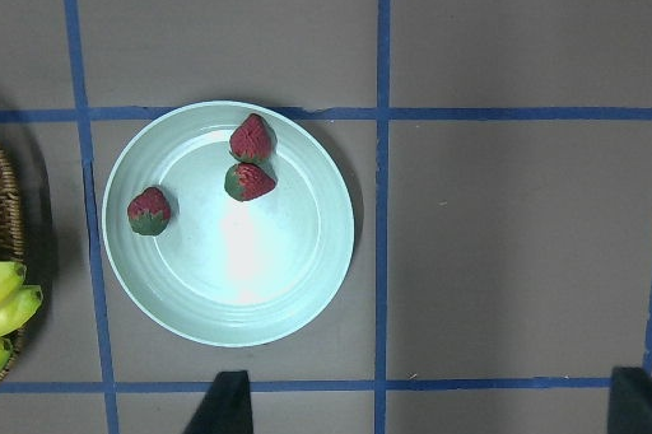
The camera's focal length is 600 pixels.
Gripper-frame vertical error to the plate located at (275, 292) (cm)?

7.7 centimeters down.

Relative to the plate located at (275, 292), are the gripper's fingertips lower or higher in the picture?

Lower.

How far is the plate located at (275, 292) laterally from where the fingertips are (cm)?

11.1 centimeters left.

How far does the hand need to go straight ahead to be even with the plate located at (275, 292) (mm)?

328 millimeters.

